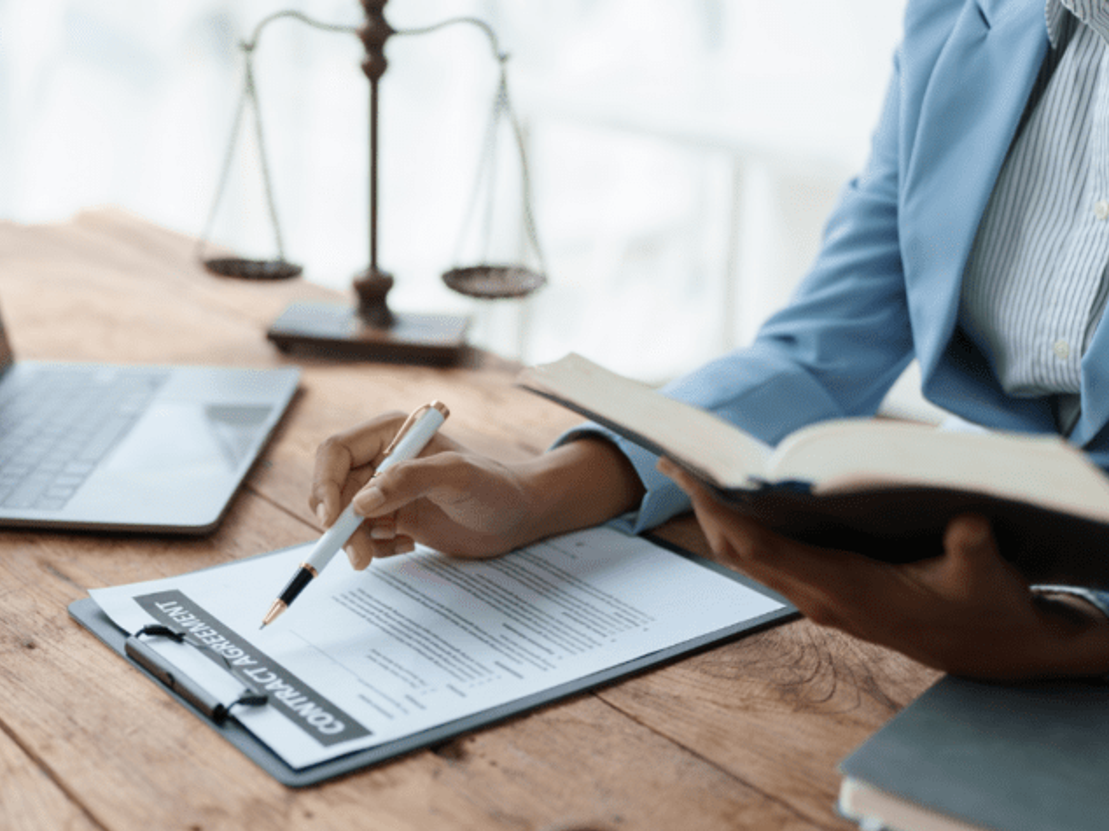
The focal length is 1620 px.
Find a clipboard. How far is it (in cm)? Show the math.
Position in the image: (434, 735)
Endpoints: (86, 628), (795, 613)
Apparent size = sqrt((795 - 86)^2 + (628 - 613)^2) = 709 px
Real size: about 29.0 cm
Depth = focal length * real size / apparent size = 1620 * 29.0 / 709 = 66.3 cm
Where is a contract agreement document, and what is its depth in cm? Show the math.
Position in the image: (429, 635)
Endpoints: (118, 625), (784, 602)
Apparent size = sqrt((784 - 118)^2 + (625 - 602)^2) = 666 px
Real size: about 29.5 cm
Depth = focal length * real size / apparent size = 1620 * 29.5 / 666 = 71.8 cm
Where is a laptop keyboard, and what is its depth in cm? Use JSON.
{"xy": [39, 441], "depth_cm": 90.7}
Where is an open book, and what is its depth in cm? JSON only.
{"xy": [912, 488], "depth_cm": 55.6}
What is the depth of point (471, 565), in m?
0.78
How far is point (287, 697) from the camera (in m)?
0.67
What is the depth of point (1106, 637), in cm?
64.0
